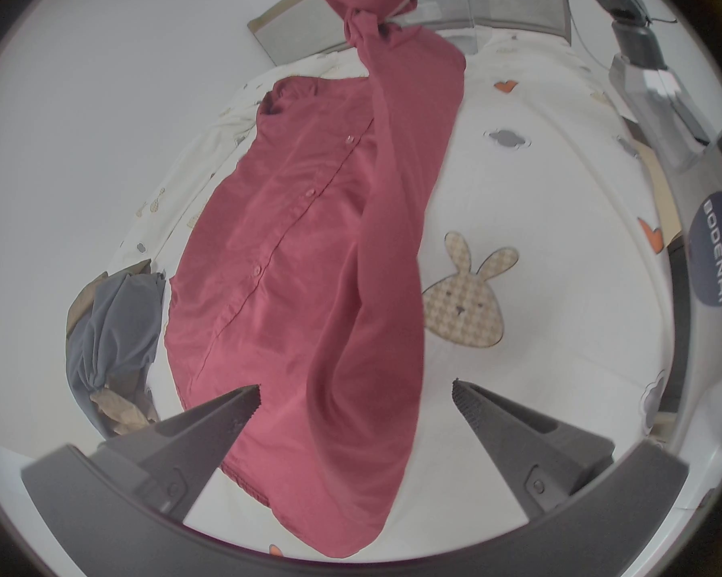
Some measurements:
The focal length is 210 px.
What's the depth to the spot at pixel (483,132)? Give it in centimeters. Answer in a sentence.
That's 17 cm.

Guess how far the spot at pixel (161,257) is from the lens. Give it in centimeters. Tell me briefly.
Maybe 41 cm.

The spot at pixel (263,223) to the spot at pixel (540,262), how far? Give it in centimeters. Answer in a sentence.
It comes to 28 cm.

